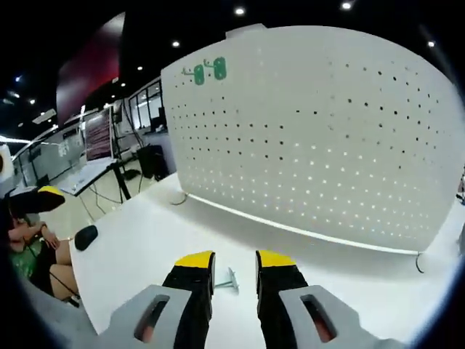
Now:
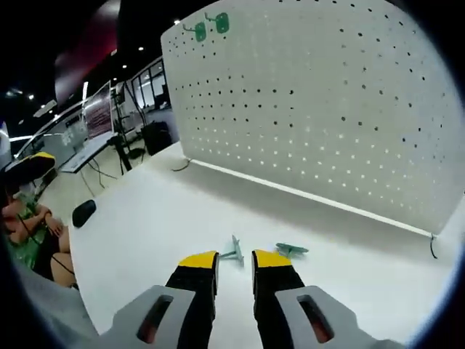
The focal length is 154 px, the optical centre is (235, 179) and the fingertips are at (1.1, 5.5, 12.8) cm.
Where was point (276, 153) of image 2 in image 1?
[266, 183]
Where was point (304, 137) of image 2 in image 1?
[293, 168]
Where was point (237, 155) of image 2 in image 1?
[231, 185]
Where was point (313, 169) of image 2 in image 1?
[301, 197]
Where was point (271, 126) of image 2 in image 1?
[262, 160]
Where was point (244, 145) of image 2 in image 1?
[237, 175]
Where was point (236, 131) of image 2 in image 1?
[230, 167]
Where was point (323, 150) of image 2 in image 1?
[311, 180]
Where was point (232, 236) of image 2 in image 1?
[228, 268]
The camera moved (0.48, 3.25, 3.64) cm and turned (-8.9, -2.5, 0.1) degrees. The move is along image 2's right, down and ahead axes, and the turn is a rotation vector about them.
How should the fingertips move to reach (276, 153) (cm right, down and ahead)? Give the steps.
In image 1: (266, 183)
Lens distortion: too large to triangulate
Estimated depth ≈ 25.4 cm
Right of the camera ≈ 7.1 cm
Down from the camera ≈ -4.6 cm
From the fingertips = (right, down, depth) - fingertips = (7.1, -4.6, 25.4) - (1.1, 5.5, 12.8) = (6.0, -10.1, 12.6) cm
Between the fingers? no
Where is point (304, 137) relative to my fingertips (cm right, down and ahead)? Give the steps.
In image 1: (293, 168)
Lens distortion: too large to triangulate
Estimated depth ≈ 20.7 cm
Right of the camera ≈ 10.4 cm
Down from the camera ≈ -6.4 cm
From the fingertips = (right, down, depth) - fingertips = (10.4, -6.4, 20.7) - (1.1, 5.5, 12.8) = (9.3, -11.9, 7.9) cm
Between the fingers? no
